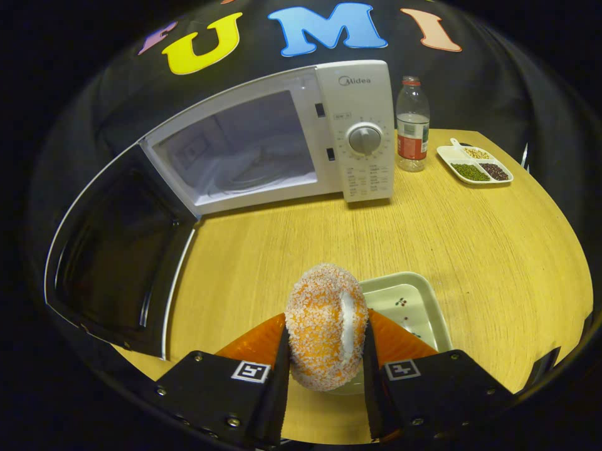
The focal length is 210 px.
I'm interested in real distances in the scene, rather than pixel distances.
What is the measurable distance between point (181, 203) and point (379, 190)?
37.8cm

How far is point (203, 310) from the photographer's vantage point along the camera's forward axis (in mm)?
276

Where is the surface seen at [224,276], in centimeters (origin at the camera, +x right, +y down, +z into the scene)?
(-13.0, 9.6, 31.1)

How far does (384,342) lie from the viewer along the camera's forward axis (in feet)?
0.28

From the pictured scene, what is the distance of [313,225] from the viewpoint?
1.078ft

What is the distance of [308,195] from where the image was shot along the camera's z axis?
1.155 feet

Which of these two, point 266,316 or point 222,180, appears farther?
point 222,180

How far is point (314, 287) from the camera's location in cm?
12.0

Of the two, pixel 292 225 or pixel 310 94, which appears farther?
pixel 292 225

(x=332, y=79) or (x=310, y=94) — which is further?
(x=310, y=94)

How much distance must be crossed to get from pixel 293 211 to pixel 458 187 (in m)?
0.32

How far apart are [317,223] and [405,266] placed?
159mm

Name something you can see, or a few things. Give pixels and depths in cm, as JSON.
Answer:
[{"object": "tray", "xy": [418, 300], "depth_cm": 19.7}, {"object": "doughnut", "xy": [325, 326], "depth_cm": 10.1}]

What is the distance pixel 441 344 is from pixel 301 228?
0.923 feet

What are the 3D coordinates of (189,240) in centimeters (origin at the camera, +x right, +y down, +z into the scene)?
(-23.4, 3.4, 36.9)

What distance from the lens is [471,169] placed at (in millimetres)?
288

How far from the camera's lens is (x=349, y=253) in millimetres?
275

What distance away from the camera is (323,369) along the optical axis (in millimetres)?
85
